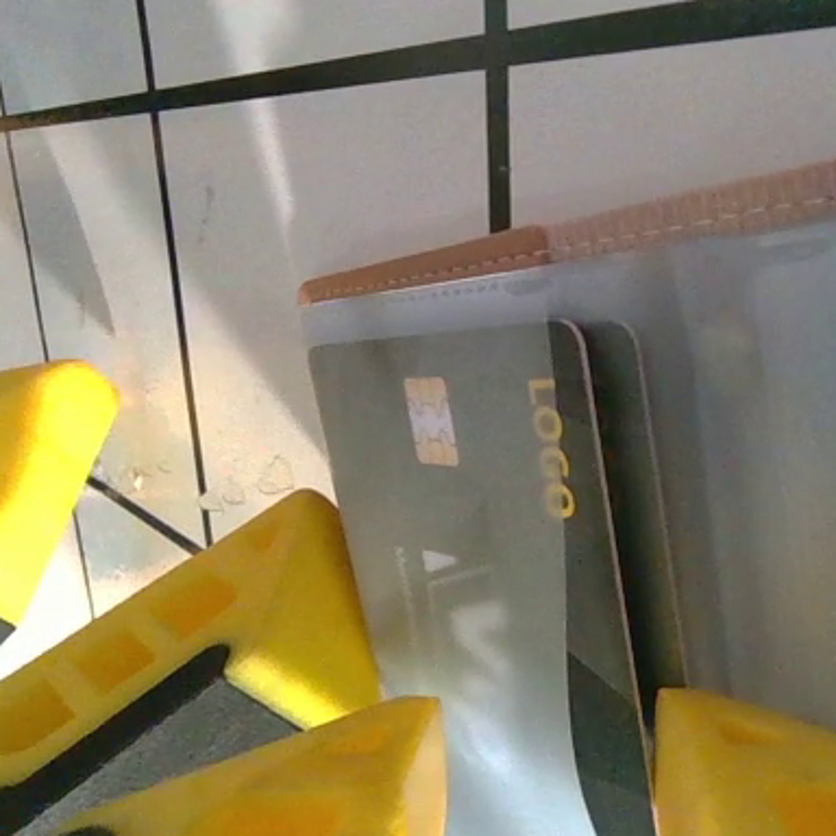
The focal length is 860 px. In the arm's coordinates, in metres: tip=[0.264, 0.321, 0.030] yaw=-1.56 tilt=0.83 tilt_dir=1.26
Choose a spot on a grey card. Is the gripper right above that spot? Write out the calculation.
Grey card: pixel (488, 567)
Where the gripper would land: (586, 715)
Error right in the image ≈ -0.015 m
Error up in the image ≈ 0.014 m
Image right, in the arm's axes = (cos(yaw), sin(yaw)) = (cos(-1.56), sin(-1.56)) = (0.011, -1.000)
Image up, in the arm's axes = (-sin(yaw), cos(yaw)) = (1.000, 0.011)
Move = error right * image right + error up * image up = -0.015 * (0.011, -1.000) + 0.014 * (1.000, 0.011) = (0.014, 0.015) m
New position = tip + move = (0.264, 0.321) + (0.014, 0.015) = (0.278, 0.336) m
Distance to move = sqrt(0.014^2 + 0.015^2) = 0.021 m
Lined up (within 0.02 m)? 0.021 >= 0.02, so no
